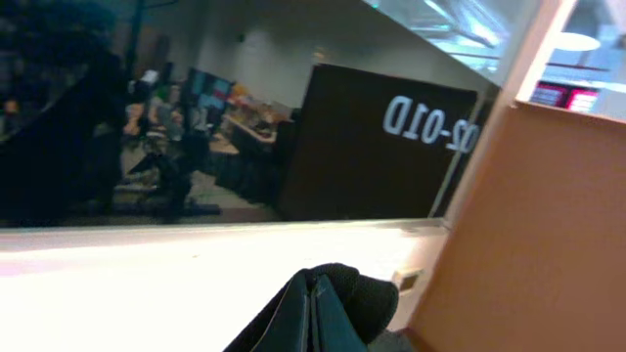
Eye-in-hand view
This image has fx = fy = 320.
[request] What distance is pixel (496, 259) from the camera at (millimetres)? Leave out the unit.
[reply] 876
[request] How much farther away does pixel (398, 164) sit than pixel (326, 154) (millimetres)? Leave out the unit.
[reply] 145
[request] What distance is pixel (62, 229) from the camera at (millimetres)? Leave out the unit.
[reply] 413
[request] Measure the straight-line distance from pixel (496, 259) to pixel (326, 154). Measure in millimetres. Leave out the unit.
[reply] 607
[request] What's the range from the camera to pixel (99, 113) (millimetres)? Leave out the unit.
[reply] 398
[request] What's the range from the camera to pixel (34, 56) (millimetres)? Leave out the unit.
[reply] 345
